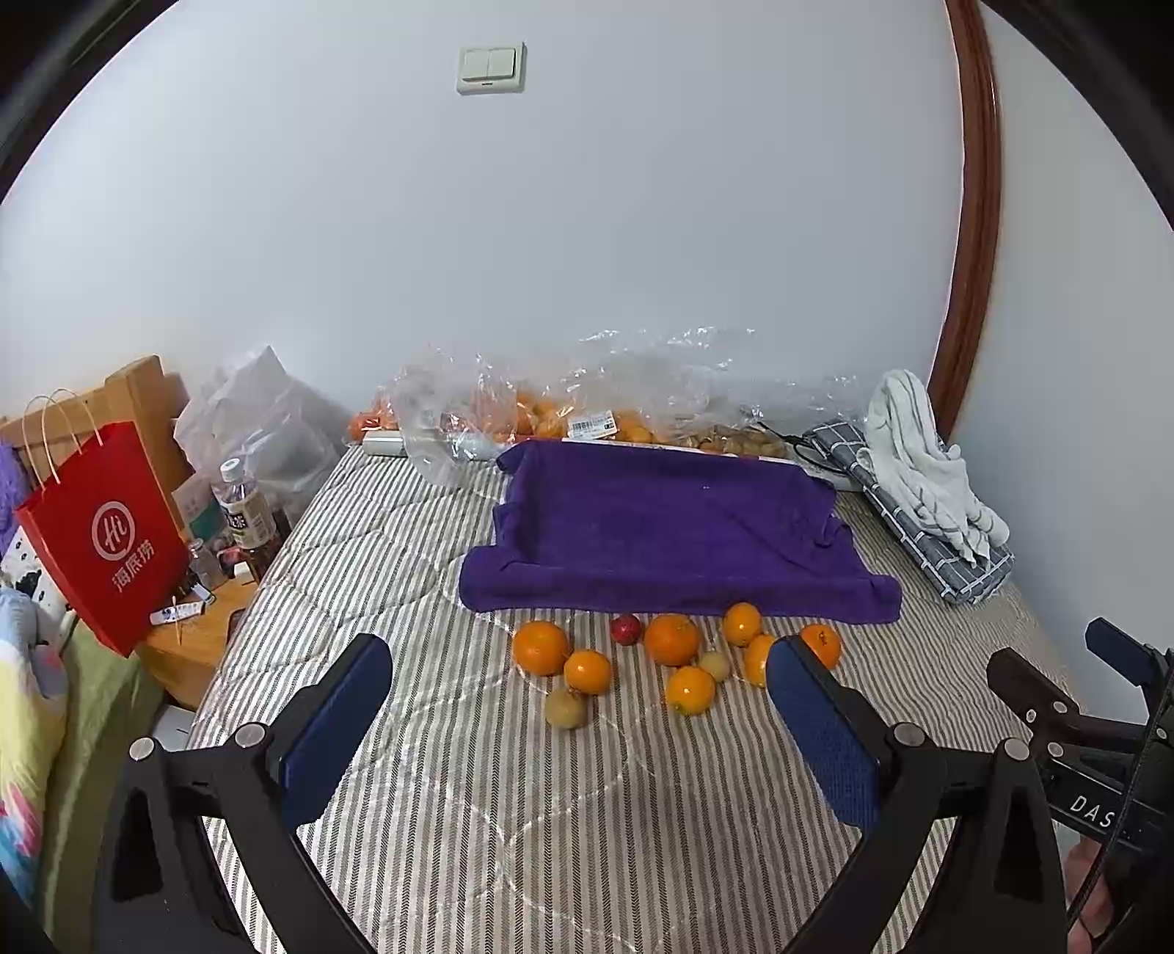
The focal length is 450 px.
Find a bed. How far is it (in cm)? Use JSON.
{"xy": [514, 808], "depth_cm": 22.2}
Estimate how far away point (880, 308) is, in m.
0.558
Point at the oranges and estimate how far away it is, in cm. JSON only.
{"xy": [672, 639], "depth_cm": 30.4}
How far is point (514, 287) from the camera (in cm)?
55.0
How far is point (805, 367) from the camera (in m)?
0.617
